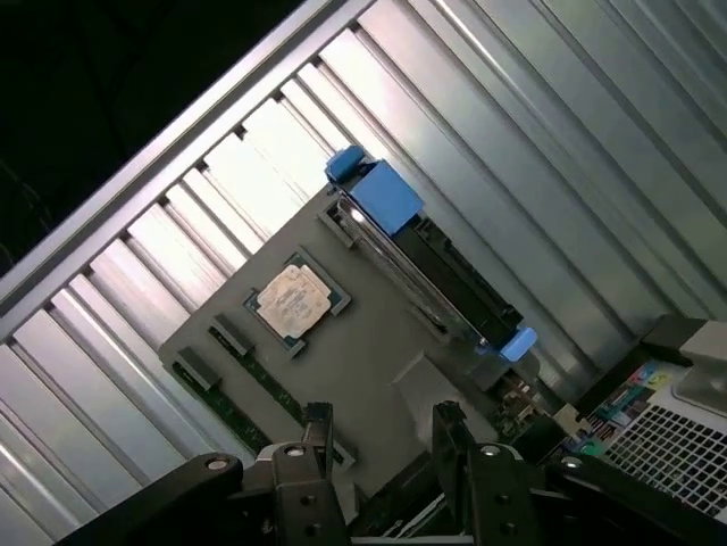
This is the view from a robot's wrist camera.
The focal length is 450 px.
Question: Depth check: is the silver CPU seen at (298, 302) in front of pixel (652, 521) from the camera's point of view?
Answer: no

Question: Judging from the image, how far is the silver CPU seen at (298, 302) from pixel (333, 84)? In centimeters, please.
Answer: 16.9 cm or so.

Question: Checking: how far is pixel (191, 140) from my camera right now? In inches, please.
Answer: Close to 13.4 in.

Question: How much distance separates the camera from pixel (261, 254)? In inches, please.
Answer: The camera is 13.3 in from pixel (261, 254).

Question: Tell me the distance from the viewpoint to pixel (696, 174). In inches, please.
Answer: 13.8 in, roughly.

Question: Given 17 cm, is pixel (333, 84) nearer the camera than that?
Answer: no

